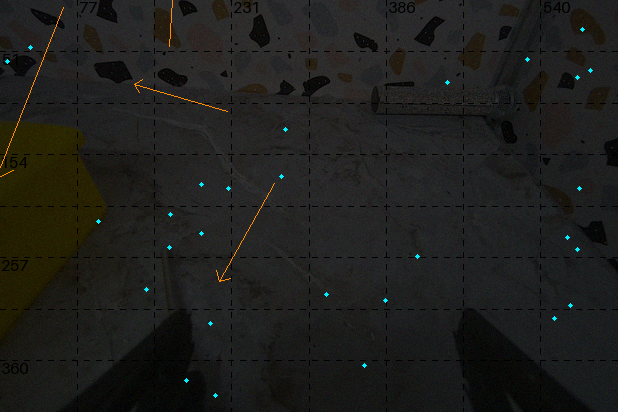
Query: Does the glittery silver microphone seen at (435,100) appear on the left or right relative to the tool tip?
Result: Right
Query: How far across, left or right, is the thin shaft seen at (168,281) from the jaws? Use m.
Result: Left by 0.111 meters
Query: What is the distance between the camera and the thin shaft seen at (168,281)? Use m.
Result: 0.197 meters
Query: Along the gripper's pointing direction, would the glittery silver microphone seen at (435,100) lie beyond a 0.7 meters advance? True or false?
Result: False
